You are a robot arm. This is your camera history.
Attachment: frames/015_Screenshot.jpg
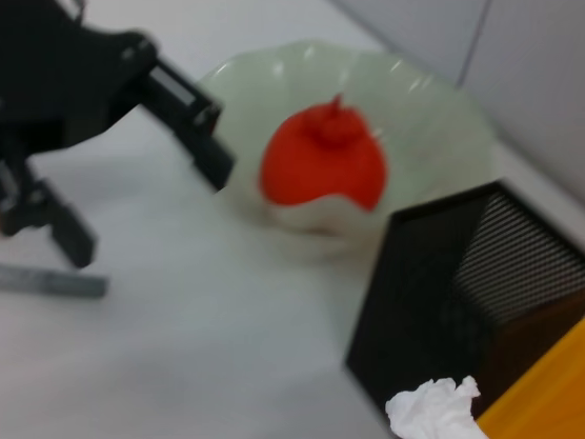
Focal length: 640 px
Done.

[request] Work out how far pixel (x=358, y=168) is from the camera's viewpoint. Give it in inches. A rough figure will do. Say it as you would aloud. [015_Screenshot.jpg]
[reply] Seventeen inches.
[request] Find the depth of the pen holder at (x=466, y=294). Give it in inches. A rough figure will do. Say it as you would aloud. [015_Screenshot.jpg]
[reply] Ten inches.
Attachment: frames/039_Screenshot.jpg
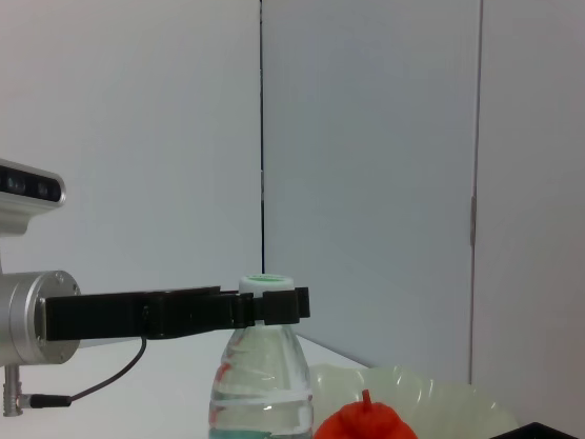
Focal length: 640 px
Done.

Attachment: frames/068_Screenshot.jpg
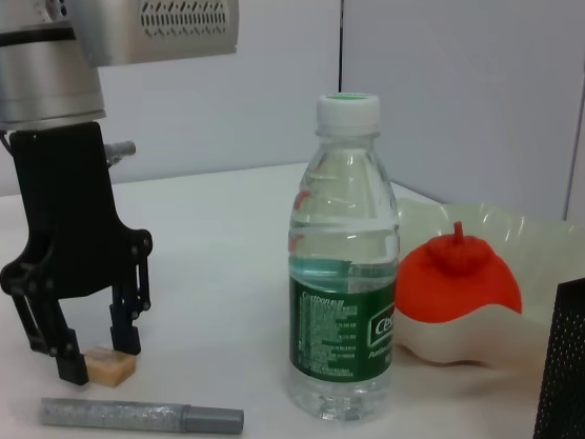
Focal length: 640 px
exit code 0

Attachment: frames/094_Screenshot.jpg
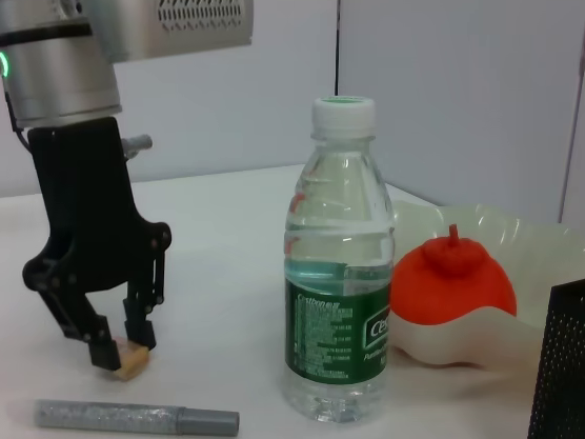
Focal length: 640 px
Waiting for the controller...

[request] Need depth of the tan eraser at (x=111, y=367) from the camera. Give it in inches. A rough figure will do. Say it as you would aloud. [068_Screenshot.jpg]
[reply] Fifteen inches.
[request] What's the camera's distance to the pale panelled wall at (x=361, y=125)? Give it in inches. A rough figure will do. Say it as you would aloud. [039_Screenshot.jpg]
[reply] Thirty inches.
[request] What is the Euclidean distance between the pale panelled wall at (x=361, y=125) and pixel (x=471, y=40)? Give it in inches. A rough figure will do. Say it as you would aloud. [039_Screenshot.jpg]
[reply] Seven inches.
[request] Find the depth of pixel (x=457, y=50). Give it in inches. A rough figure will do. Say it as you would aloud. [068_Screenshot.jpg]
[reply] Twenty-seven inches.
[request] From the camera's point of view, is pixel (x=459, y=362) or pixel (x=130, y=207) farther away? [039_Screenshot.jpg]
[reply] Pixel (x=130, y=207).
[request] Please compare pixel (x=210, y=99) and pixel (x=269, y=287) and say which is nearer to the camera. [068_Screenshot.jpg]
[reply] Pixel (x=269, y=287).
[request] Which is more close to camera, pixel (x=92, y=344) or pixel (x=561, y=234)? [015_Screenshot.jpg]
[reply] Pixel (x=561, y=234).
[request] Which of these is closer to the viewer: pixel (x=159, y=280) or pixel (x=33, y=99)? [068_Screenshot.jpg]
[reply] Pixel (x=33, y=99).
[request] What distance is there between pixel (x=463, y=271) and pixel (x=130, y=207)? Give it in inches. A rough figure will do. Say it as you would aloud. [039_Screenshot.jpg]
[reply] Eighteen inches.
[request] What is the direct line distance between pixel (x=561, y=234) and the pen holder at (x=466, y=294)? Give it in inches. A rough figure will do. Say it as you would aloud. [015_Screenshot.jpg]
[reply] Three inches.
